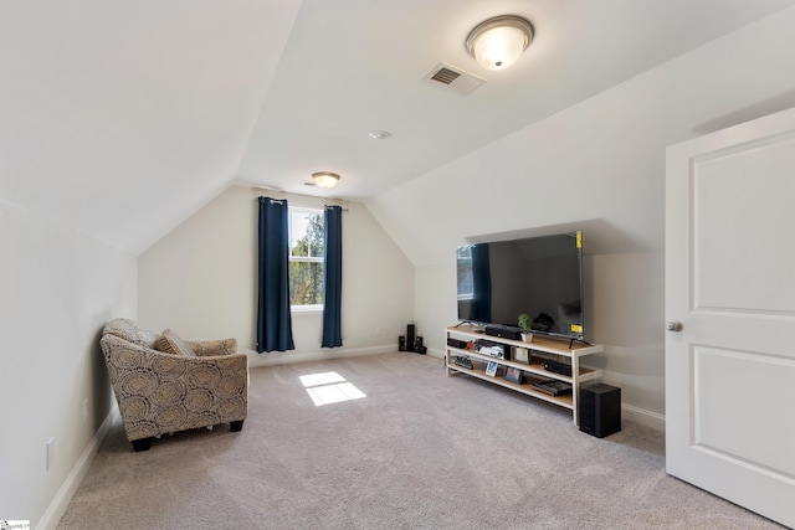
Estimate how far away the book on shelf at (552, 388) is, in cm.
327.2
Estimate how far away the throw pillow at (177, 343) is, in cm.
273.2
